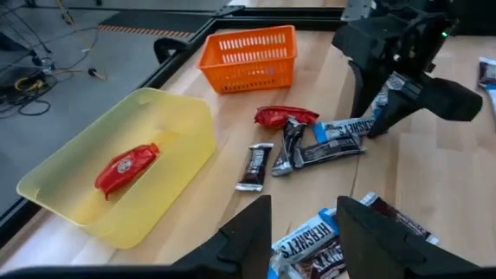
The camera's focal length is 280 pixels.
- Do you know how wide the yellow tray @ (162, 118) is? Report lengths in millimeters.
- Around 190 millimeters.
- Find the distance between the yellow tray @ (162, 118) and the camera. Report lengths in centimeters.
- Around 39.7 centimeters.
